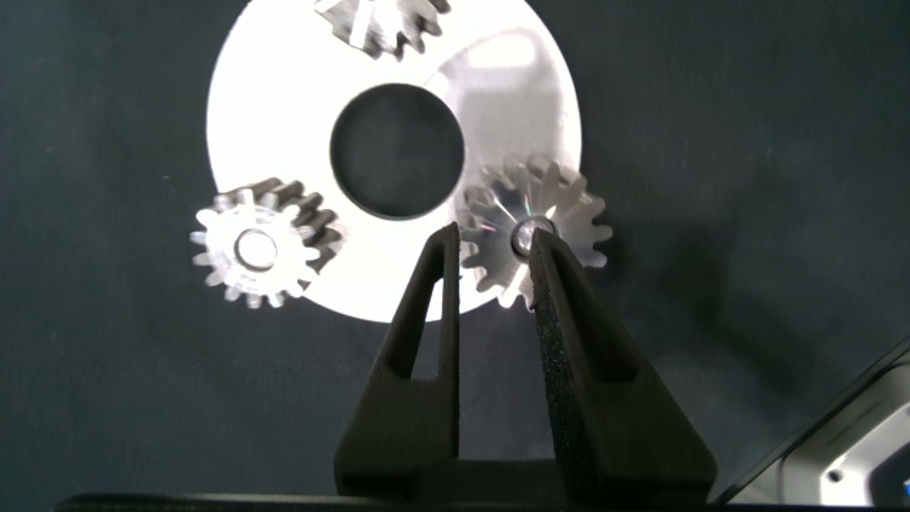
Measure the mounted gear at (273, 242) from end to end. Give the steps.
Real size: about 4.5 cm
Edges: (202, 265), (328, 225)
Size in pixels = sqrt((328 - 202)^2 + (265 - 225)^2) = 132 px
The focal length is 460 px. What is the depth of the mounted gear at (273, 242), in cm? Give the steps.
Distance = focal length * real size / size in pixels = 460 * 4.5 / 132 = 15.7 cm
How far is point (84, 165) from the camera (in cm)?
17.7
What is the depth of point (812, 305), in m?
0.215
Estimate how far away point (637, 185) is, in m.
0.195
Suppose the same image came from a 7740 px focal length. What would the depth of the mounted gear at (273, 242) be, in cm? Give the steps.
Distance = focal length * real size / size in pixels = 7740 * 4.5 / 132 = 263.9 cm
